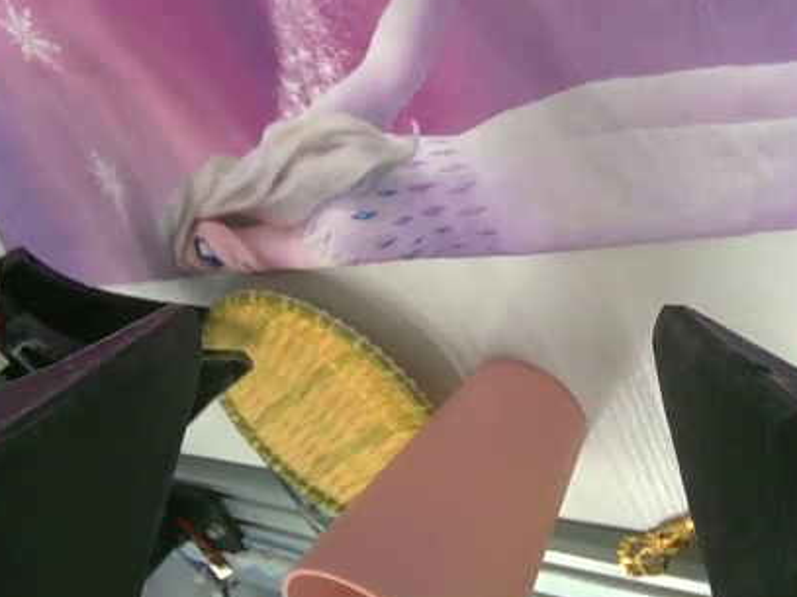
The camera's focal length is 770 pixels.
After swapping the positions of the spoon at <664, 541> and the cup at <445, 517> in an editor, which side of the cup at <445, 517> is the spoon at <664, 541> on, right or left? left
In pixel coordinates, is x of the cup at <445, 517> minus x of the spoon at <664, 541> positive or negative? negative
